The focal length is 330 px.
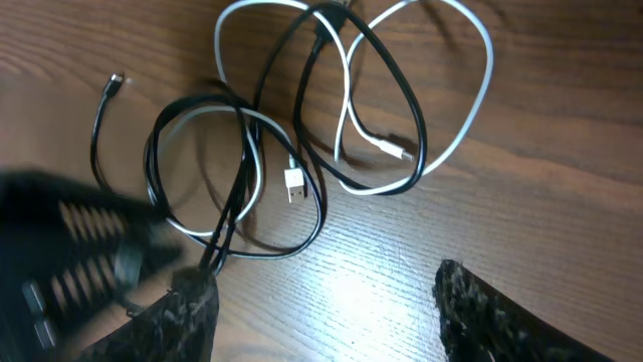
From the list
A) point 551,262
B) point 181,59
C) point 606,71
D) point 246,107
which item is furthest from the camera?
point 181,59

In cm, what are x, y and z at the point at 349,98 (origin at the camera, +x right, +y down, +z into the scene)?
(2.2, -5.7, 23.0)

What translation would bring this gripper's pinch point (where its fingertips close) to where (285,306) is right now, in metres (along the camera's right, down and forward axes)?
(-0.027, 0.072, 0.180)

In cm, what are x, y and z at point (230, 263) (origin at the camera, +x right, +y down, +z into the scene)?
(-7.9, 7.6, 29.3)

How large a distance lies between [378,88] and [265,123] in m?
0.090

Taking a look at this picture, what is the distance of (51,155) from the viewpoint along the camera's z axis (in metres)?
0.387

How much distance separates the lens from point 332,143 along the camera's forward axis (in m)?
0.241

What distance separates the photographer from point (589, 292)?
0.187 metres

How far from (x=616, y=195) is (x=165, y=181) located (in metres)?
0.340

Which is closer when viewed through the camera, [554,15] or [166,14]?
[554,15]

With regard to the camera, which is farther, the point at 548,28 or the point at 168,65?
the point at 168,65

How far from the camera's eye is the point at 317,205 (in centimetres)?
24.8

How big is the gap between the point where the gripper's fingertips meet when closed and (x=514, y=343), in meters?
0.050

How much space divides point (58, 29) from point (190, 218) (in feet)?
0.864

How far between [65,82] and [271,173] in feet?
0.925

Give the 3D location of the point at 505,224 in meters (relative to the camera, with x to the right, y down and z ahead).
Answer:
(0.116, 0.028, 0.200)

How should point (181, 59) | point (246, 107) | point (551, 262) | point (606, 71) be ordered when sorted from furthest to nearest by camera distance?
point (181, 59)
point (246, 107)
point (551, 262)
point (606, 71)

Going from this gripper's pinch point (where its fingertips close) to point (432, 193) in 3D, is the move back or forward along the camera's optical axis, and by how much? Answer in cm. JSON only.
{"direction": "forward", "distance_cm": 12.1}

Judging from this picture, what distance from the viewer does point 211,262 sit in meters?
0.301

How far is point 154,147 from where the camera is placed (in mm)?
305

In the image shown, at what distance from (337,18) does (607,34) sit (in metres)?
0.154

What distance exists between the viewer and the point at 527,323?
6.4 cm

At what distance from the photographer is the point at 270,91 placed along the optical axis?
256 millimetres

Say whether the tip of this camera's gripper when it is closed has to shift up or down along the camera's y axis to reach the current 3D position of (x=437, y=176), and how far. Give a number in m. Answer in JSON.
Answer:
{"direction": "up", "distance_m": 0.037}

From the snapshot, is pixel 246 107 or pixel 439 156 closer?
pixel 439 156

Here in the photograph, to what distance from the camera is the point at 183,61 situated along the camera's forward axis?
0.288 m

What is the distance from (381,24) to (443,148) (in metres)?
0.092
